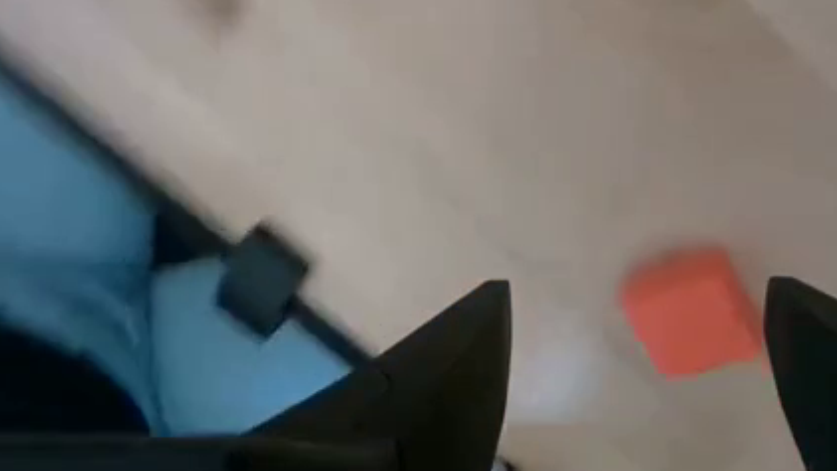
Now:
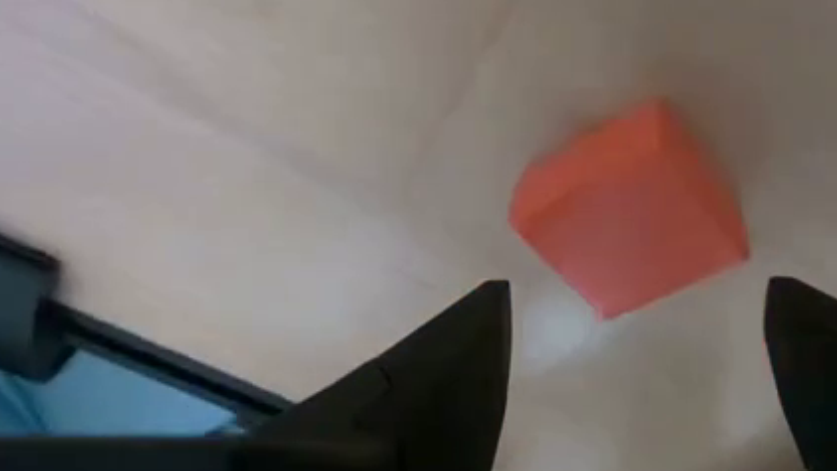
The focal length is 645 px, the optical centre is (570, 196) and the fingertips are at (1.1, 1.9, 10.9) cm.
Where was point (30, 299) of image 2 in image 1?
[287, 288]
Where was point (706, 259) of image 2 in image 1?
[740, 346]
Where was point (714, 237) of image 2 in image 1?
[742, 335]
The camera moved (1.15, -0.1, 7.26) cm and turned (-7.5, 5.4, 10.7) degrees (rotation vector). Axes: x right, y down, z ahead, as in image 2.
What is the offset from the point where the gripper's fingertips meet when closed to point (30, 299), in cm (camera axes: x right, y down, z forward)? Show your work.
Same point in image 1: (287, 288)
Lens distortion: small
With the camera's turn undone = (287, 288) rotated by (7.5, -5.4, -10.7) degrees = (232, 264)
Disparity in x = 232 - 30 = 202 px
Pixels from centre = 232 - 570 = -338 px
Depth = (focal length * move right - pixels from centre * move ahead) / disparity = (645 * 1.15 - (-338) * 7.26) / 202 = (741.75 - (-2453.88)) / 202 = 3195.63 / 202 = 15.8 cm
Right of the camera ~ -13.4 cm
Down from the camera ~ 2.6 cm
From the fingertips = (right, down, depth) - fingertips = (-13.4, 2.6, 15.8) - (1.1, 1.9, 10.9) = (-14.5, 0.7, 4.9) cm
Between the fingers? no
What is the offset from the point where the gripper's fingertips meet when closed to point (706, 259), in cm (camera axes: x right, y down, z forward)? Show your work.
Same point in image 1: (740, 346)
Lens distortion: small
With the camera's turn undone = (740, 346) rotated by (7.5, -5.4, -10.7) degrees = (690, 230)
Disparity in y = 230 - 259 = -29 px
Pixels from centre = 230 - 196 = 34 px
Depth = (focal length * move down - pixels from centre * move ahead) / disparity = (645 * (-0.1) - 34 * 7.26) / (-29) = (-64.5 - 246.84) / (-29) = -311.34 / (-29) = 10.7 cm
Right of the camera = (x - centre x) * depth / focal length = (706 - 570) * 10.7 / 645 = 2.3 cm
Down from the camera = (y - centre y) * depth / focal length = (259 - 196) * 10.7 / 645 = 1.0 cm
From the fingertips = (right, down, depth) - fingertips = (2.3, 1.0, 10.7) - (1.1, 1.9, 10.9) = (1.2, -0.9, -0.2) cm
Between the fingers? yes
